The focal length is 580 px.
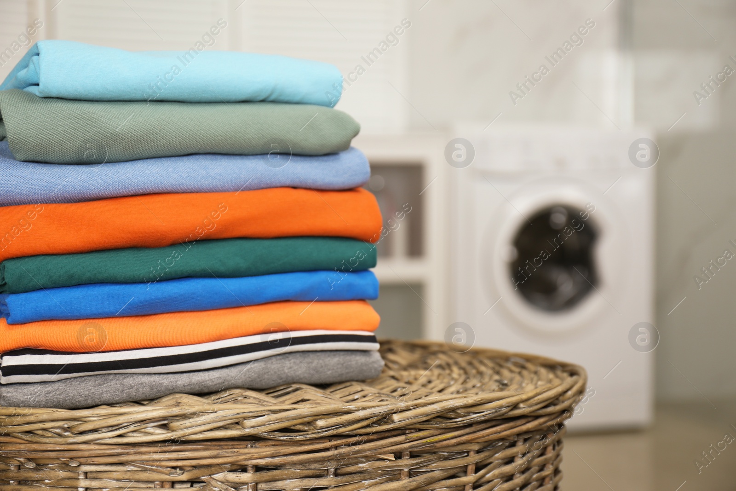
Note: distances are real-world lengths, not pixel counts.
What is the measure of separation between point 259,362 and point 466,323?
4.48 feet

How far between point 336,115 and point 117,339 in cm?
31

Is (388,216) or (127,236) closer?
(127,236)

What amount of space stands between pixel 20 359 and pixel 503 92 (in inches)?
90.3

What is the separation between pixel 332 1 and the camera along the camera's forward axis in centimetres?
218

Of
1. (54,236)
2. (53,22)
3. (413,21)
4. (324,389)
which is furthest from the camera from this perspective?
(413,21)

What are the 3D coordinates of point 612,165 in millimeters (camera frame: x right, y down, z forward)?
(809, -265, 1927)

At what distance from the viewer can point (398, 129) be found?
2.22 metres

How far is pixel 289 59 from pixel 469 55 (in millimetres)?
1977

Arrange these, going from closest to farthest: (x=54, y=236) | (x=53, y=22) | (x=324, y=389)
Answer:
(x=54, y=236) < (x=324, y=389) < (x=53, y=22)

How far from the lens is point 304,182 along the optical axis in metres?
0.59

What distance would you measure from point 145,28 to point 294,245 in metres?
1.74

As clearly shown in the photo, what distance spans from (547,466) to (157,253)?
1.31 feet

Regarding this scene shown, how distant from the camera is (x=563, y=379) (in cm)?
57

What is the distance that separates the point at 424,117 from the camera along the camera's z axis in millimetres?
2402

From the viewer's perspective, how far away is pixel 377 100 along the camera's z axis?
7.20 ft

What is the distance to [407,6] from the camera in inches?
91.6

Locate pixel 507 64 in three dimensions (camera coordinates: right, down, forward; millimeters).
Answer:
(590, -769, 2469)

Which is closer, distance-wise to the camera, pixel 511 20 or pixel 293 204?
pixel 293 204

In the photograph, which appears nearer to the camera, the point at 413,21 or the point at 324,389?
the point at 324,389

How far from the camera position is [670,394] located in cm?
222

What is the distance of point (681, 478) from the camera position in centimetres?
161

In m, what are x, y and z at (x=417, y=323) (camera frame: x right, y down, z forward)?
(0.20, 0.32, 2.36)
